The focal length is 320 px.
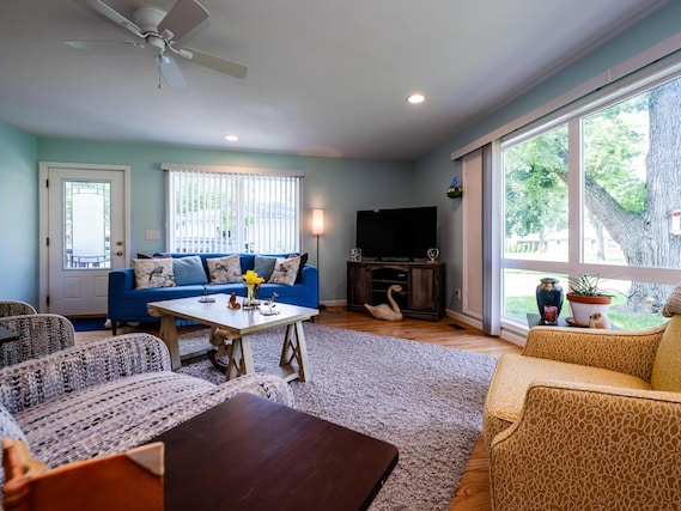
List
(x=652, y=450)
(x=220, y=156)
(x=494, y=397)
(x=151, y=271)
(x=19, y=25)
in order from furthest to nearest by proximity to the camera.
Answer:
(x=220, y=156) → (x=151, y=271) → (x=19, y=25) → (x=494, y=397) → (x=652, y=450)

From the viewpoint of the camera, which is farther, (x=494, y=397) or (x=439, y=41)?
(x=439, y=41)

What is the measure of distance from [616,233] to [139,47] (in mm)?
3363

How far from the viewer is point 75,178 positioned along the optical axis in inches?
170

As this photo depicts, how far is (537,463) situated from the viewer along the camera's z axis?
2.67 ft

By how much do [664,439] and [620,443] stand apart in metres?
0.08

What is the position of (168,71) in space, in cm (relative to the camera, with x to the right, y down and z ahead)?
(-115, -124, 222)

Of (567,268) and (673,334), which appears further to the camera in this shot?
(567,268)

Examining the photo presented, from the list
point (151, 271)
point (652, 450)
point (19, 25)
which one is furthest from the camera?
point (151, 271)

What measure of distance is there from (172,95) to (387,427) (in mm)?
3159

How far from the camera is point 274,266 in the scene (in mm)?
4222

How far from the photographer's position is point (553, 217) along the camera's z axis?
2.70 metres

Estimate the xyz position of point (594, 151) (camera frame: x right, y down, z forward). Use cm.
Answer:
(190, -78, 233)

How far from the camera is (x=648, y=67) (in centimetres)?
184

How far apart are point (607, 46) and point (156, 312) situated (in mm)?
3685

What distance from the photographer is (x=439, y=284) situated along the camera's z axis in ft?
13.1

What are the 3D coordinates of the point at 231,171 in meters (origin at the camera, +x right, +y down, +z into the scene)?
(-1.53, -1.19, 4.65)

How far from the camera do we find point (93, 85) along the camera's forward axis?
110 inches

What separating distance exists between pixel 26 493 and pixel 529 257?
3343mm

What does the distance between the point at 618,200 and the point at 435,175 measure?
8.37 ft

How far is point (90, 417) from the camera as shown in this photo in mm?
946

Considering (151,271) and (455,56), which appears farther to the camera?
(151,271)

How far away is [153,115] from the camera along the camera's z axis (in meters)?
3.42
